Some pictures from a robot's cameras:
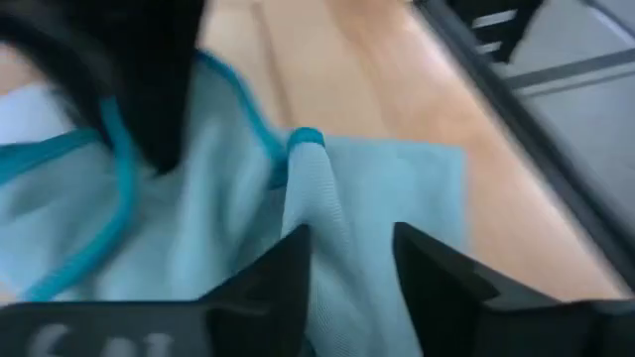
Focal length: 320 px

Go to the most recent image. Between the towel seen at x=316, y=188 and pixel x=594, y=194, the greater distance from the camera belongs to pixel x=594, y=194.
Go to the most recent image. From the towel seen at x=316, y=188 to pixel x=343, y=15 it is 0.159 m.
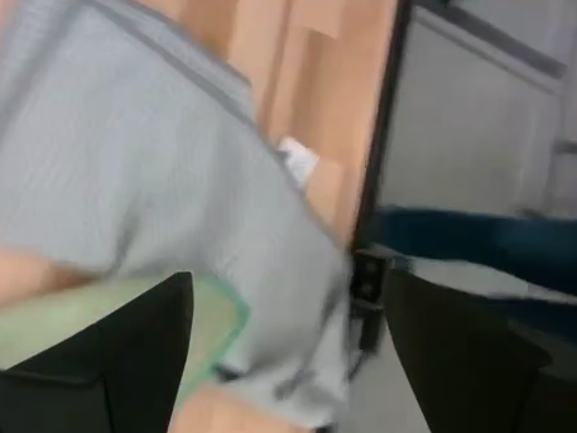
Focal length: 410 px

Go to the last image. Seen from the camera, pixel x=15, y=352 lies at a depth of 0.240 m.
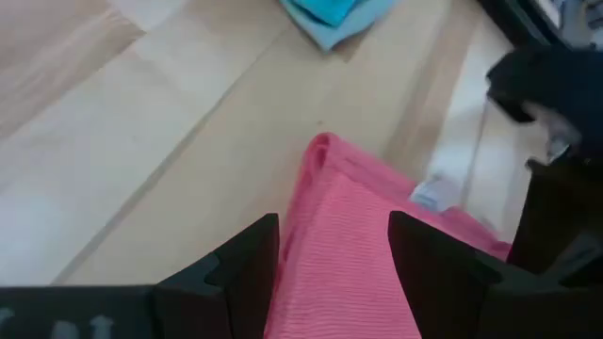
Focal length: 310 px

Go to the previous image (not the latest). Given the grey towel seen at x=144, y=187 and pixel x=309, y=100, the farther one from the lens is pixel x=309, y=100.
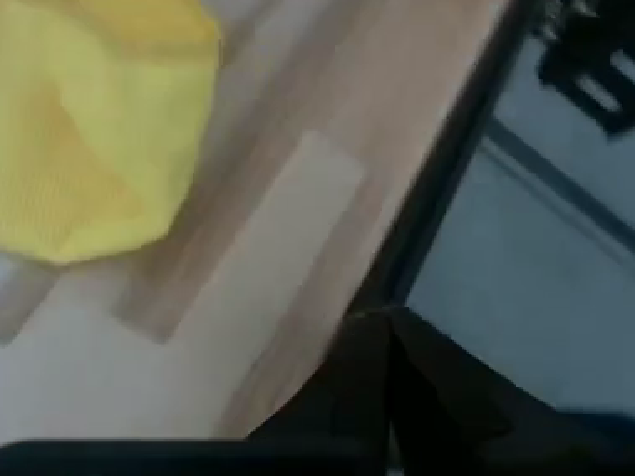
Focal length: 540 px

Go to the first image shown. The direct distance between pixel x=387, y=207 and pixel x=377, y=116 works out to 0.055 m.
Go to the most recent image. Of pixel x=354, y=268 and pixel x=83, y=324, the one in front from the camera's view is pixel x=83, y=324.
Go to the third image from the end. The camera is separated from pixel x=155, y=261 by 0.286 m.
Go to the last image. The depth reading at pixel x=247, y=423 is 0.200 m.
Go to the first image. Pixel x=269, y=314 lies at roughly 0.055 m from the camera.
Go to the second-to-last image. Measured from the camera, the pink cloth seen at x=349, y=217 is 0.165 m away.
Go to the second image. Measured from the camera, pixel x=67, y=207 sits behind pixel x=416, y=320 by 0.166 m.
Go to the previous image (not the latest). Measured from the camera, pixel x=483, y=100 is 0.273 m away.
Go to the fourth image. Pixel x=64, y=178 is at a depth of 0.197 m.
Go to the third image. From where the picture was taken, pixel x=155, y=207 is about 0.123 m away.
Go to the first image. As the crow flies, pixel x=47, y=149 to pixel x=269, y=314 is 0.160 m.
